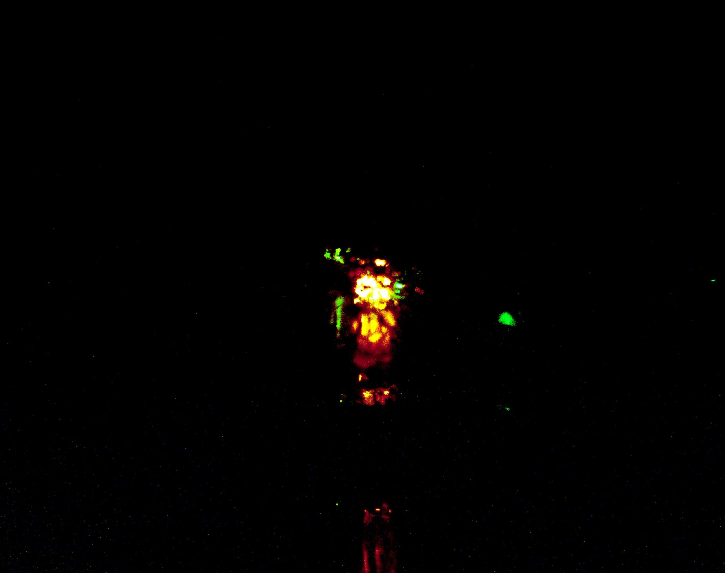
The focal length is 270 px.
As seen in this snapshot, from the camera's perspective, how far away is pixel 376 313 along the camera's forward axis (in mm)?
17709

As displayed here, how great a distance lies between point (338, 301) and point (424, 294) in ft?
78.5

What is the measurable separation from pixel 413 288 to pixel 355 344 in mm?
40036

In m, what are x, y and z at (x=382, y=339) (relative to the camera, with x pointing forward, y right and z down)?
(7.62, 0.42, 1.52)

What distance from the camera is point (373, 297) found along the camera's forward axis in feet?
57.9

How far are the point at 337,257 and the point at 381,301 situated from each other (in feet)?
108

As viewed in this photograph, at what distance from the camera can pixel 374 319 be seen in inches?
693

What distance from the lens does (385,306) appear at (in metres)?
17.7

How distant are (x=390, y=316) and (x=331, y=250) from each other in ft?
108

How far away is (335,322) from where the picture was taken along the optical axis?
10887 mm

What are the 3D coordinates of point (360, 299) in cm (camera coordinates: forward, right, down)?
(1757, -43, 92)

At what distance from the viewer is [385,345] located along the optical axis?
6909mm

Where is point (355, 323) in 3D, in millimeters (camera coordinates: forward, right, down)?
(10926, -466, 1536)

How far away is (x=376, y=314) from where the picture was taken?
17679 mm

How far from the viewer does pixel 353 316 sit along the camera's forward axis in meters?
13.0

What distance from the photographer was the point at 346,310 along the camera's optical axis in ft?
53.4
